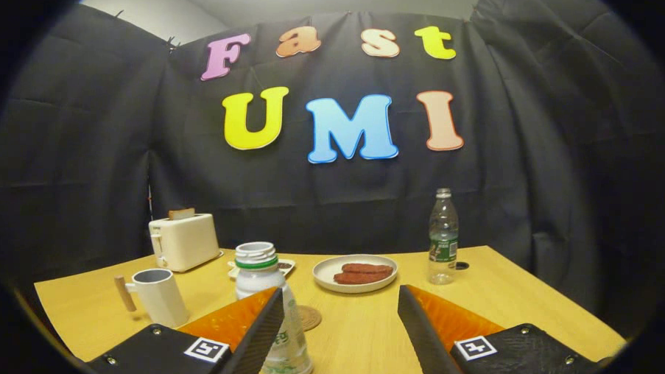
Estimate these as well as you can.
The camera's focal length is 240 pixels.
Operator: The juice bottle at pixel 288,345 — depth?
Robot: 6.9 inches
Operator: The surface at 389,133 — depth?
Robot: 36.0 inches
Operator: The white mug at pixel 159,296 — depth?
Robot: 11.3 inches
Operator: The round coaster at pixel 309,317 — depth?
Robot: 13.7 inches
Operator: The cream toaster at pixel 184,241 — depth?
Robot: 23.1 inches
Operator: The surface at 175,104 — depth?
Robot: 43.4 inches
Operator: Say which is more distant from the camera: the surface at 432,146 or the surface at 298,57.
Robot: The surface at 298,57
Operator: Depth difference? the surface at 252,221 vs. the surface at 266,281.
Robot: 31.0 inches
